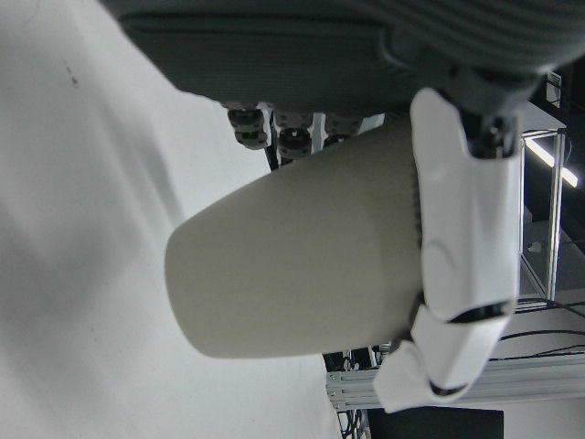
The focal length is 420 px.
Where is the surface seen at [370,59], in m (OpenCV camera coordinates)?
(0.014, -0.029, 0.078)

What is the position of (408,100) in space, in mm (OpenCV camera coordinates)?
(25, -26, 93)

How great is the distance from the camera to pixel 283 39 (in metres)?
0.075

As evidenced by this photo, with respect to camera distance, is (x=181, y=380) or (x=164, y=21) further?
(x=181, y=380)

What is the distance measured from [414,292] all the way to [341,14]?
6.5 centimetres

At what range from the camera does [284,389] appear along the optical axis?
480mm

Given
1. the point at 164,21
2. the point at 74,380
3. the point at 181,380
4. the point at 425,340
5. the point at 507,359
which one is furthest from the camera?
the point at 507,359

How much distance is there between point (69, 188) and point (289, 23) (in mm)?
162

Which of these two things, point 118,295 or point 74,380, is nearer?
point 74,380

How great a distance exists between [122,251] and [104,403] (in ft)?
0.247

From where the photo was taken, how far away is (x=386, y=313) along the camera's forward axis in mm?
107

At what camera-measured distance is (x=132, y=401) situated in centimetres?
21.7

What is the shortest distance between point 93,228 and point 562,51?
0.202 meters

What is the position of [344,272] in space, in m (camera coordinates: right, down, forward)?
(0.013, 0.014, 0.106)

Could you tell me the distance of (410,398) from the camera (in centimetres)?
10.6

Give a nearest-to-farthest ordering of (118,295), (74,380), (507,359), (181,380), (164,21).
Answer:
(164,21) < (74,380) < (118,295) < (181,380) < (507,359)

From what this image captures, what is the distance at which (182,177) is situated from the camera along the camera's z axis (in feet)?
1.006

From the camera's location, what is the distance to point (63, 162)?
19.3 centimetres

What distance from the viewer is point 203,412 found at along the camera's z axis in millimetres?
288

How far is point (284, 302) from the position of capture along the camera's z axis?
0.375 feet

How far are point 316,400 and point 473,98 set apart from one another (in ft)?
2.050

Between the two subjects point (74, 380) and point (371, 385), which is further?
point (371, 385)
